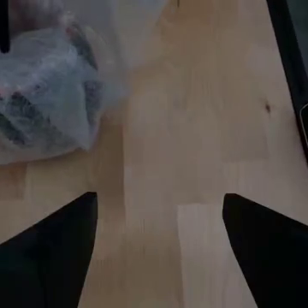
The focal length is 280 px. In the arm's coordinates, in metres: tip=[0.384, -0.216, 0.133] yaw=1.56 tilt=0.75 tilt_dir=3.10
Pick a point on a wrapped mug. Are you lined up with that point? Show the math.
Wrapped mug: pixel (12, 86)
Where the gripper would land if it went straight down: (143, 240)
Error right in the image ≈ -0.076 m
Error up in the image ≈ 0.070 m
Image right, in the arm's axes = (cos(yaw), sin(yaw)) = (cos(1.56), sin(1.56)) = (0.011, 1.000)
Image up, in the arm's axes = (-sin(yaw), cos(yaw)) = (-1.000, 0.011)
Move = error right * image right + error up * image up = -0.076 * (0.011, 1.000) + 0.070 * (-1.000, 0.011) = (-0.071, -0.075) m
Goal = tip + move = (0.384, -0.216) + (-0.071, -0.075) = (0.313, -0.291) m
Length of the move = sqrt((-0.071)^2 + (-0.075)^2) = 0.103 m
Lined up (within 0.02 m)? 0.103 >= 0.02, so no
